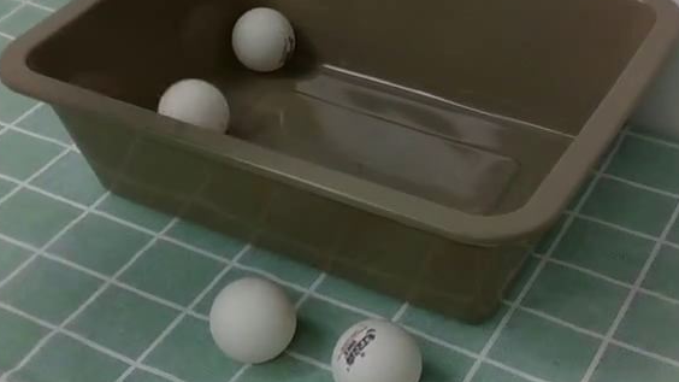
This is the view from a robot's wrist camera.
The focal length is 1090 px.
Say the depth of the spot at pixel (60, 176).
0.660 metres
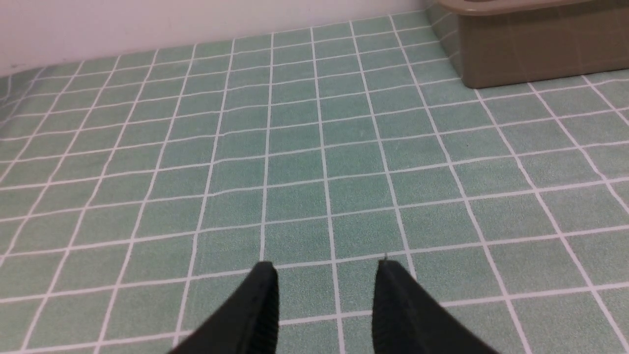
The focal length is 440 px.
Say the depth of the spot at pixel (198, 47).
0.543 metres
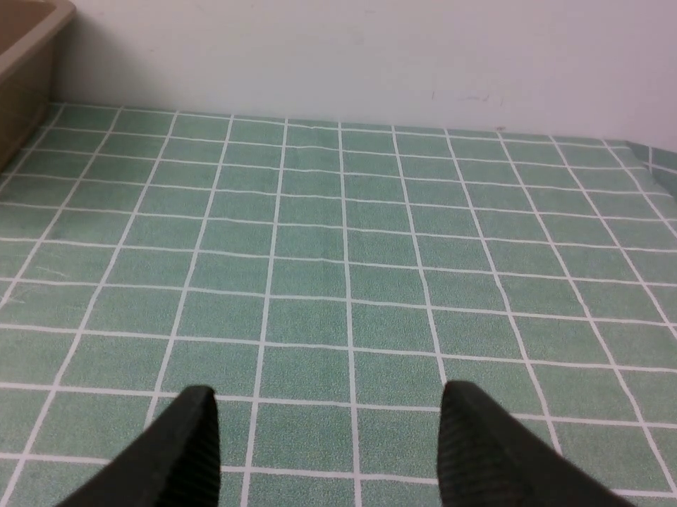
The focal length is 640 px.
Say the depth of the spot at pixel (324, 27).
0.541 metres
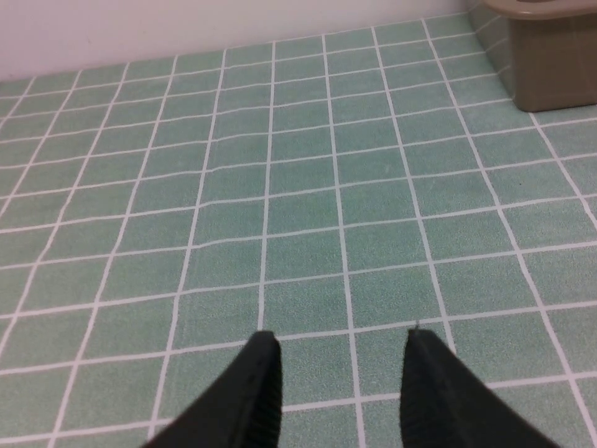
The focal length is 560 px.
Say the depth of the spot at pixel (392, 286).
0.297 metres
